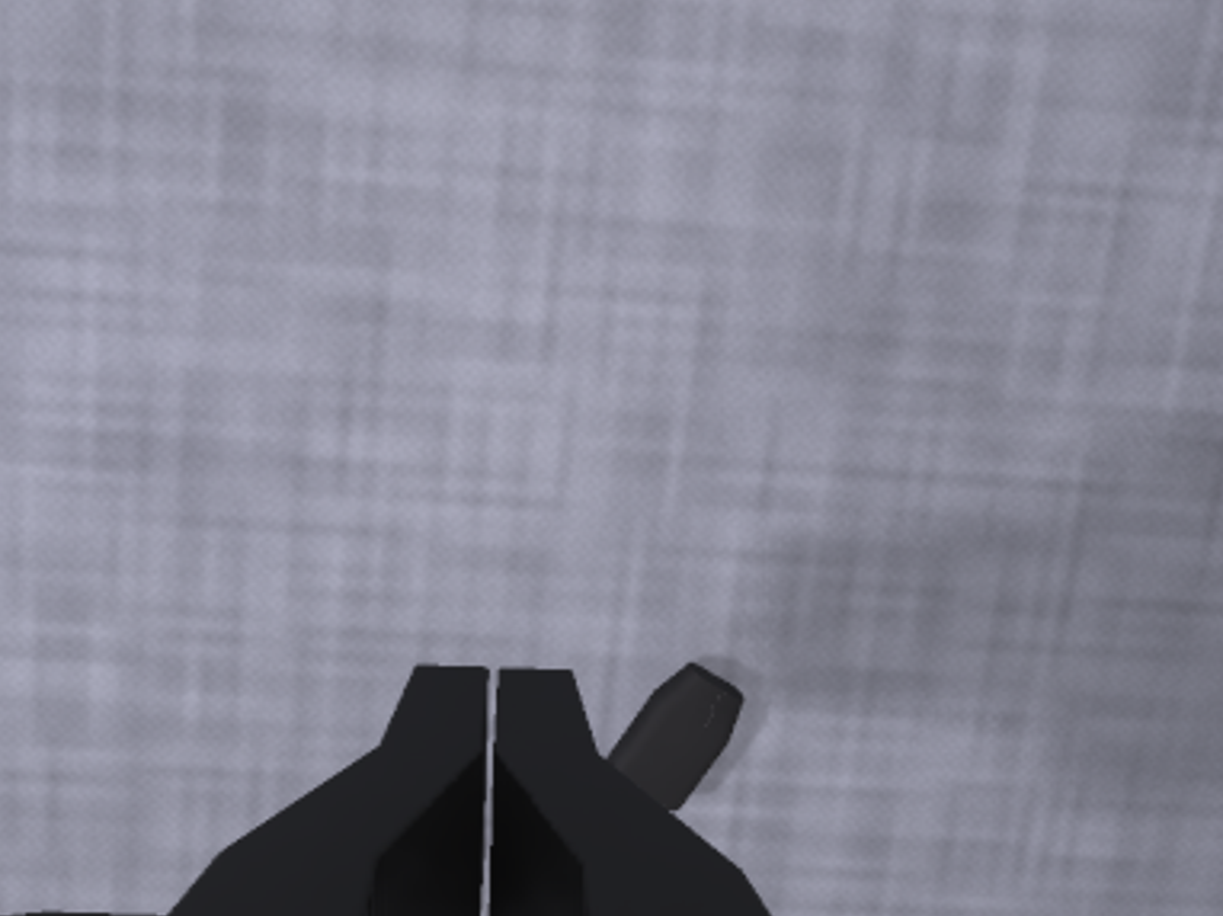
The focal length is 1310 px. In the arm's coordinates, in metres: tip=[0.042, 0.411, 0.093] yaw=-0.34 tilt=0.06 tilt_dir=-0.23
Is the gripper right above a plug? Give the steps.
Plug: pixel (680, 735)
Spot straight below the gripper: (484, 616)
Error right in the image: about 0.025 m
Error up in the image: about -0.014 m
Image right, in the arm's axes = (cos(yaw), sin(yaw)) = (cos(-0.34), sin(-0.34)) = (0.943, -0.333)
Image up, in the arm's axes = (-sin(yaw), cos(yaw)) = (0.333, 0.943)
Move = error right * image right + error up * image up = 0.025 * (0.943, -0.333) + (-0.014) * (0.333, 0.943) = (0.019, -0.022) m
Goal = tip + move = (0.042, 0.411) + (0.019, -0.022) = (0.061, 0.389) m
Distance to move = sqrt(0.019^2 + (-0.022)^2) = 0.029 m
Lined up (within 0.02 m)? 0.029 >= 0.02, so no
